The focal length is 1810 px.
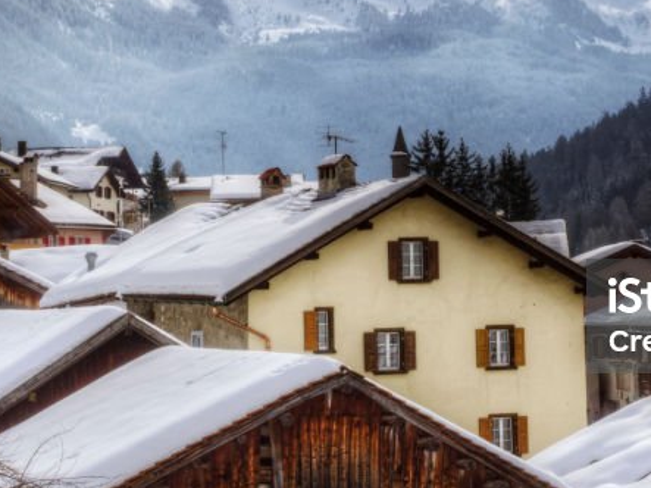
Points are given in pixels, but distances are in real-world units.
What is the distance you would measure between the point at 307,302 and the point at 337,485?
706 inches

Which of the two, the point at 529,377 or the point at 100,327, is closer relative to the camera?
the point at 100,327

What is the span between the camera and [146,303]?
50787 mm

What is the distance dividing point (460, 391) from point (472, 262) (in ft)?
11.6

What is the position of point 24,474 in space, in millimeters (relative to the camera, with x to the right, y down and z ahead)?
(-4191, 3200, 25800)

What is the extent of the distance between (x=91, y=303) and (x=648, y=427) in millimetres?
19442

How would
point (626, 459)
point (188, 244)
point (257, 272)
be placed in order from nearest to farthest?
point (626, 459) → point (257, 272) → point (188, 244)

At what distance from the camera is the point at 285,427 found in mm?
28660

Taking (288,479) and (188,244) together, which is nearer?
(288,479)

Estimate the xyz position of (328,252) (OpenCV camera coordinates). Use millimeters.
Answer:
(81, 209, 47227)

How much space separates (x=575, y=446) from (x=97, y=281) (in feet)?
57.5

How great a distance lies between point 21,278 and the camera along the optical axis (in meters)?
58.2

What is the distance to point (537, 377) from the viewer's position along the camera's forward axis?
49.2 meters

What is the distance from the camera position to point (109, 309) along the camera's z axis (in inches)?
1300

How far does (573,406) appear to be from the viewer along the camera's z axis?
49567 millimetres

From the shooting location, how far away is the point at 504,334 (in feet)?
161

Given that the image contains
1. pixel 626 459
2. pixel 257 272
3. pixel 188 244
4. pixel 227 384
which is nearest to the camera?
pixel 227 384

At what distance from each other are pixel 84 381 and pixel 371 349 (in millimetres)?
15650

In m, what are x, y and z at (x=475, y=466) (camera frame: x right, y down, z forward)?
(2.52, 3.74, 30.53)

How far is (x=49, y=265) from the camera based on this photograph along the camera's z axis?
78.4 metres

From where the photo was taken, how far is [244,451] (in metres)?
28.4

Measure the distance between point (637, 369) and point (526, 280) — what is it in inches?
1121
